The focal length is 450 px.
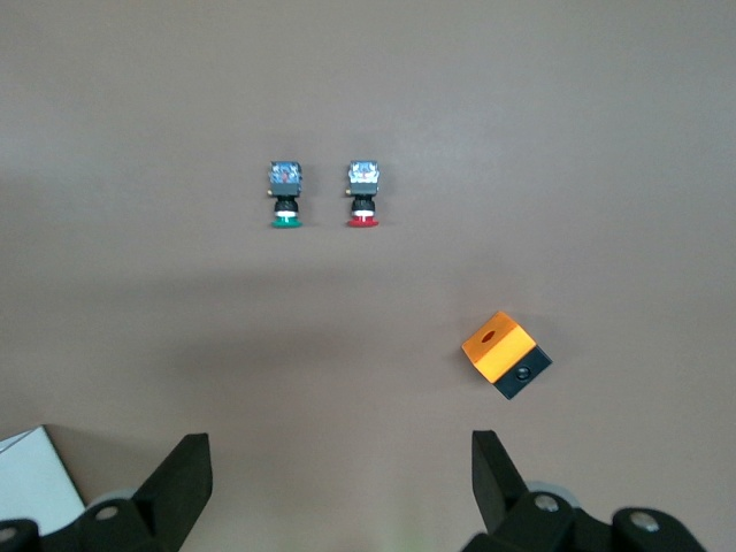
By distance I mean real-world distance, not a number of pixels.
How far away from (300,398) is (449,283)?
258 mm

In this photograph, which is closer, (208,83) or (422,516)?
(208,83)

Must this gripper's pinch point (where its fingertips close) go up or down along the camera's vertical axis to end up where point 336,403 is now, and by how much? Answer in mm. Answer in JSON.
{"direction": "down", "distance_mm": 114}

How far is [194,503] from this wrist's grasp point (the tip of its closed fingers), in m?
0.05

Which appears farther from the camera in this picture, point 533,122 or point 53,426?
point 53,426

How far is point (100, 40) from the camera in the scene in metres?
0.54

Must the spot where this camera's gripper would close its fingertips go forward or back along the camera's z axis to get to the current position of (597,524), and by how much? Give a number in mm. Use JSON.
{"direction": "back", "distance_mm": 59}

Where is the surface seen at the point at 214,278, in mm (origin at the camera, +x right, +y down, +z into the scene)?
(-206, 1, 587)

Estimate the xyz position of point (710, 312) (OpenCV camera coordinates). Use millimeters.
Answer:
(462, 47, 599)

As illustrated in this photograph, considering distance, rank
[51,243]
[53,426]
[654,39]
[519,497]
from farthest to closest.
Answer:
[53,426], [51,243], [654,39], [519,497]

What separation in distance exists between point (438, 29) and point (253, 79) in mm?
235

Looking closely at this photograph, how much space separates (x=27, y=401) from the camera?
612 millimetres

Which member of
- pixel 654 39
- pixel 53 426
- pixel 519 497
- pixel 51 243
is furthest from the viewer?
pixel 53 426

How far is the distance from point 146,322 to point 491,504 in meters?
0.57

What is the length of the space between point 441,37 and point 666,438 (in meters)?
0.63

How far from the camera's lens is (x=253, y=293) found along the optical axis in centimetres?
59.1

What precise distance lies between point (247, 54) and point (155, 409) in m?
0.49

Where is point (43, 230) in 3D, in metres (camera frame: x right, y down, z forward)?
(-0.427, -0.062, 0.575)

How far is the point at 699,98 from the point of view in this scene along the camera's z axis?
1.815ft

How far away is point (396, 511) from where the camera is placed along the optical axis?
649 mm

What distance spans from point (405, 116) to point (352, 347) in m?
0.31

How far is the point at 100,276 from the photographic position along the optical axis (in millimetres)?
586

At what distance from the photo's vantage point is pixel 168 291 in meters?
0.59

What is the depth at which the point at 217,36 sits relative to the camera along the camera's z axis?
1.762 feet

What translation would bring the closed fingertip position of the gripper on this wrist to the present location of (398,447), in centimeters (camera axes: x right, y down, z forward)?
(5.0, 18.2, 46.7)

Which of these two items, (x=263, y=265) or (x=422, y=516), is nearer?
(x=263, y=265)

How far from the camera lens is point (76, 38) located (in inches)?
21.12
